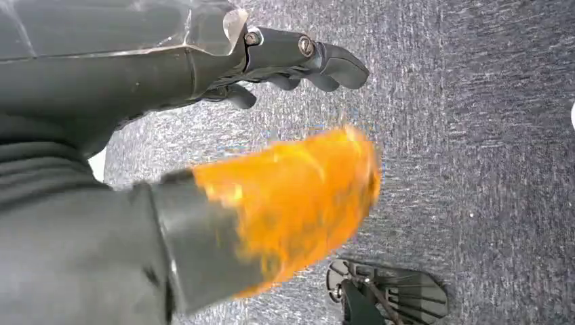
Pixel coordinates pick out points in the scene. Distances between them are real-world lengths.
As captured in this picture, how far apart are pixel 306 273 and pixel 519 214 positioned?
1.433 feet

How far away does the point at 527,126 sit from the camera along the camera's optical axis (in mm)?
472

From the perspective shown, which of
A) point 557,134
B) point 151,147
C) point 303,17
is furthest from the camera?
point 151,147

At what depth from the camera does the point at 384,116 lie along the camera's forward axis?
23.73 inches

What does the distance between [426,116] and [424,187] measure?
5.44 inches

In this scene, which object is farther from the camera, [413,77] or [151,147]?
[151,147]

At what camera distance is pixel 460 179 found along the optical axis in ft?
1.702

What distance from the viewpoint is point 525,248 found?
1.520 ft

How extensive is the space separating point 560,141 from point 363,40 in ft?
1.313

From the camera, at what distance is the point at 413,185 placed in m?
0.562

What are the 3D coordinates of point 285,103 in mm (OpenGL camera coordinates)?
(-19, 153, -739)

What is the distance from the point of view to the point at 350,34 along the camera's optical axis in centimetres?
65.2

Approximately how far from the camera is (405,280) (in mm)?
545

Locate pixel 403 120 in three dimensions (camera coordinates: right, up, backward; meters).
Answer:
(0.222, 0.087, -0.580)

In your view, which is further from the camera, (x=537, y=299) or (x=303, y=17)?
(x=303, y=17)

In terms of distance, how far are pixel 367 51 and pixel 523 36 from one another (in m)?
0.270

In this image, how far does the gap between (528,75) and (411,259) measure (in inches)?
14.83

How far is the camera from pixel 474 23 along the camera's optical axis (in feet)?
1.706

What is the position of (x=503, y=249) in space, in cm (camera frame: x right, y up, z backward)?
(35.1, -14.3, -47.8)

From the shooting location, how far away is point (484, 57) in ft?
1.672

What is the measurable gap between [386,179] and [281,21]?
494 millimetres

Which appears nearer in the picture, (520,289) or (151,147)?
(520,289)

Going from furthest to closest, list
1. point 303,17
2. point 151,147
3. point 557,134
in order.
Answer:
point 151,147, point 303,17, point 557,134
